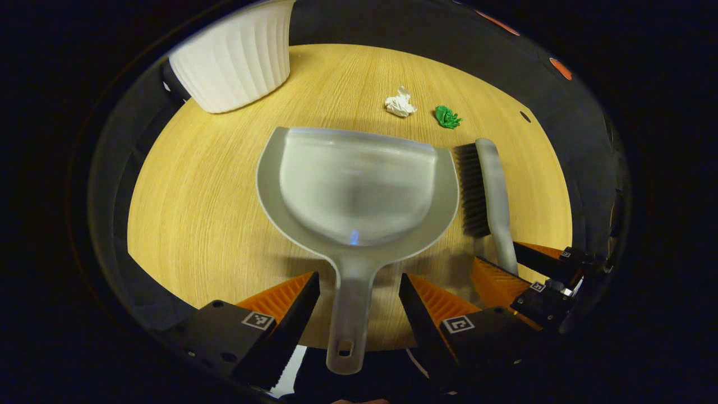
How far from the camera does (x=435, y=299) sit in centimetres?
9.5

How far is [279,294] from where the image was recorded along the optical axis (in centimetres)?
9.9

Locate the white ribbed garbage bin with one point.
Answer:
(233,53)

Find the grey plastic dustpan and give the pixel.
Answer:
(359,186)

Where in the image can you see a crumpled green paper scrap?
(446, 116)

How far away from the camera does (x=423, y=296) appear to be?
0.332 feet

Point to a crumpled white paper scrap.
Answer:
(399, 104)

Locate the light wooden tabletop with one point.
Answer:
(213,186)
